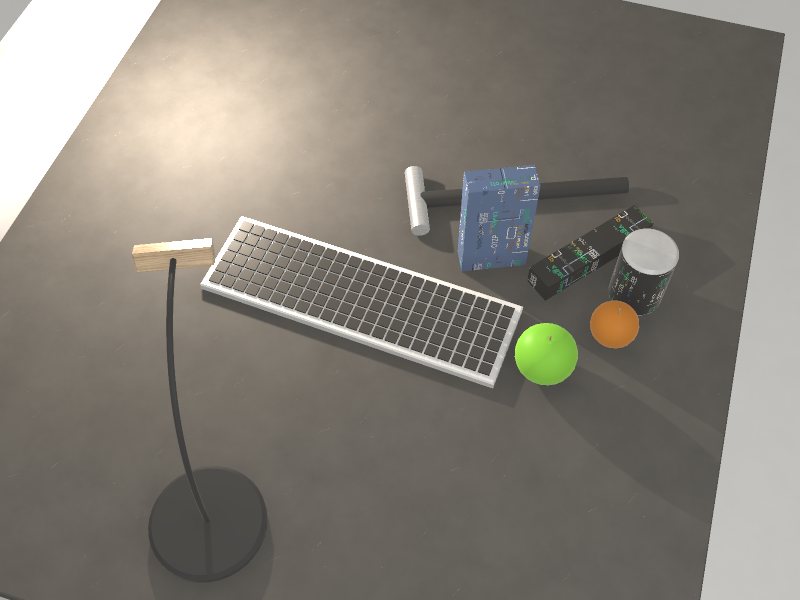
Looking through the camera, the can at pixel (643, 270) is about four feet away.
The distance from the camera to the box at pixel (497, 217) comes out to four feet.
Of the spot at pixel (110, 90) and the keyboard at pixel (365, 300), the one with the larger depth is the spot at pixel (110, 90).
